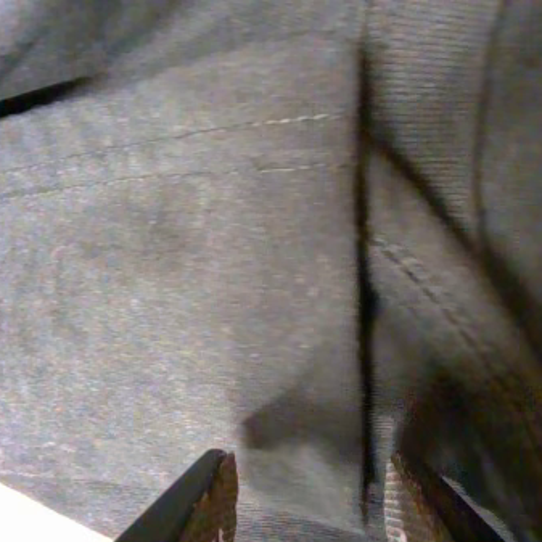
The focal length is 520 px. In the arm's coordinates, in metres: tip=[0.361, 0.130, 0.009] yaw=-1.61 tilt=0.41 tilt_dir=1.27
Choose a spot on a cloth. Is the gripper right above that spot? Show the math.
Cloth: pixel (307, 234)
Going straight down, the gripper lands at: (316, 466)
Offset right in the picture ~ -0.006 m
Offset up in the picture ~ 0.042 m
Picture right, in the arm's axes = (cos(yaw), sin(yaw)) = (cos(-1.61), sin(-1.61)) = (-0.039, -0.999)
Picture up, in the arm's axes = (-sin(yaw), cos(yaw)) = (0.999, -0.039)
Move = offset right * picture right + offset up * picture up = -0.006 * (-0.039, -0.999) + 0.042 * (0.999, -0.039) = (0.042, 0.004) m
Target = tip + move = (0.361, 0.130) + (0.042, 0.004) = (0.403, 0.134) m
Distance to move = sqrt(0.042**2 + 0.004**2) = 0.042 m
Lined up (within 0.02 m)? 0.042 >= 0.02, so no
